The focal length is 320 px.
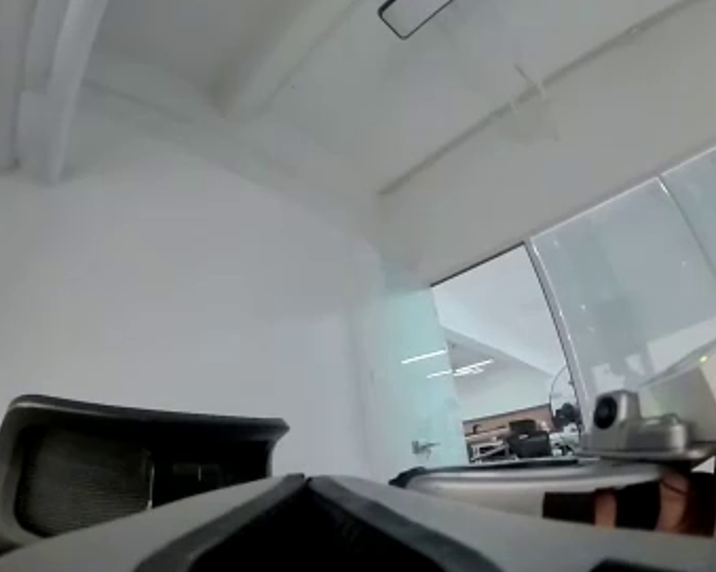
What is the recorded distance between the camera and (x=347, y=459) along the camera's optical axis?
163.7 centimetres

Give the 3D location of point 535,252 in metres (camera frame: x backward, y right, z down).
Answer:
(-2.477, 1.425, -0.291)

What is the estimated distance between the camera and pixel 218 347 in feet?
4.564

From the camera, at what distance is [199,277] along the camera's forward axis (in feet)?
4.851

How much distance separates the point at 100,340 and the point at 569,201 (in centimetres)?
310.8

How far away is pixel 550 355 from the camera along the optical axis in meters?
2.542

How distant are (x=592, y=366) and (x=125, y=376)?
282.3 cm

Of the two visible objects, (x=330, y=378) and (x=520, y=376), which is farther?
(x=520, y=376)

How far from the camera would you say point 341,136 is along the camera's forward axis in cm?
283.1

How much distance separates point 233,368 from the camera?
1397 millimetres

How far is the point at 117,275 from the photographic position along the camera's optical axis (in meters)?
1.164

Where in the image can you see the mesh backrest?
[132, 465]

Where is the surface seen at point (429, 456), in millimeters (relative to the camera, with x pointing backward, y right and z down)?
(-2096, 547, 1211)

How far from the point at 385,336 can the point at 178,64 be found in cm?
257.0

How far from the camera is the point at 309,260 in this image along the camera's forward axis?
213.1 cm

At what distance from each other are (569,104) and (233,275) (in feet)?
9.867

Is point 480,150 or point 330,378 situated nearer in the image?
point 330,378
